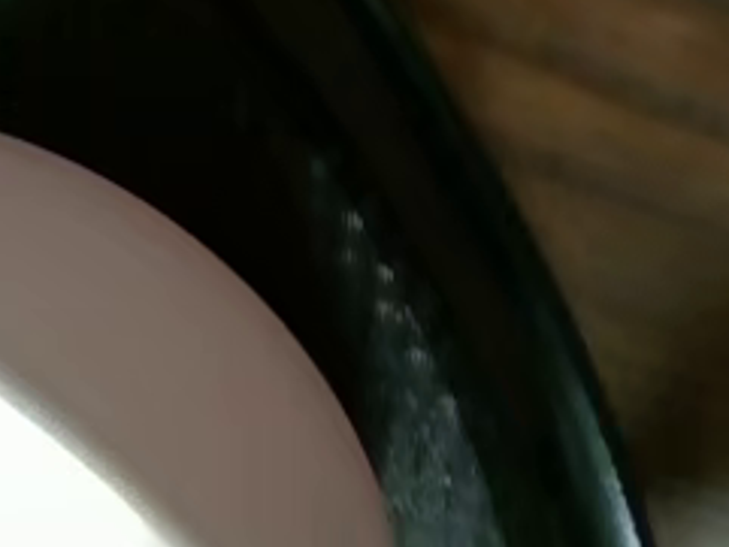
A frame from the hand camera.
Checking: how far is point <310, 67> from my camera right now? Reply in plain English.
Point <310, 67> is at a depth of 0.097 m.

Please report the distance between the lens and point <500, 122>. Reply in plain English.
The distance between the camera and point <500, 122> comes out to 0.099 m.

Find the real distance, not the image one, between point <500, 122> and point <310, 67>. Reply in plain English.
The real-world distance between point <500, 122> and point <310, 67> is approximately 0.020 m.

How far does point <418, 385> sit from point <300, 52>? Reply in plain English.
As the crow flies, point <300, 52> to point <418, 385> is 0.037 m.

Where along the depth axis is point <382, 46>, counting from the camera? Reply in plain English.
From where the picture was taken, point <382, 46> is about 0.095 m away.

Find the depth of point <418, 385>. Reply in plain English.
Seen from the camera, point <418, 385> lies at a depth of 0.106 m.

